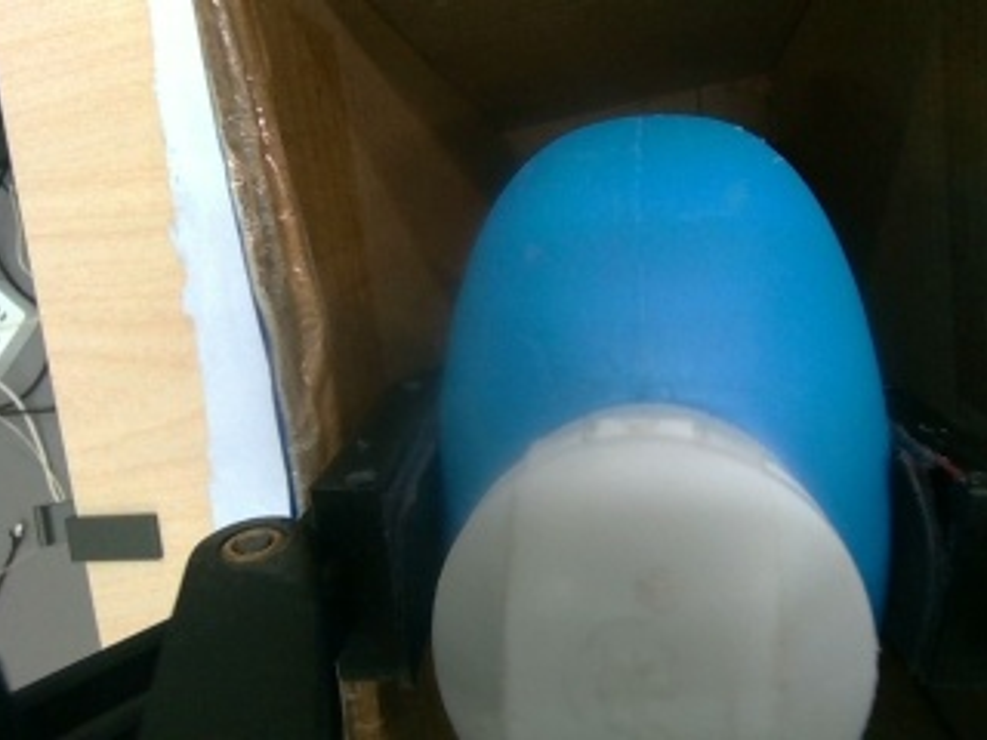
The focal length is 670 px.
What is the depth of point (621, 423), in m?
0.064
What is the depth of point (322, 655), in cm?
5.5
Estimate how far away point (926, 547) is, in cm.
7.2
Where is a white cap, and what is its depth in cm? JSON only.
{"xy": [652, 608], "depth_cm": 5.8}
